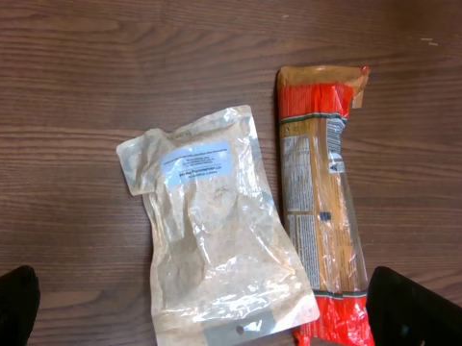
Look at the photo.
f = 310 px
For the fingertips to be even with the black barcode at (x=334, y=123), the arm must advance 0.23 meters.
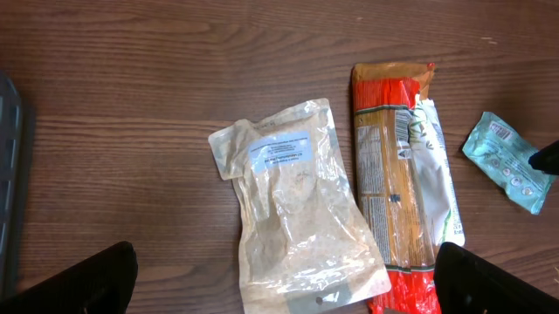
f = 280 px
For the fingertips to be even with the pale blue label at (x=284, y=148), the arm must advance 0.21 meters.
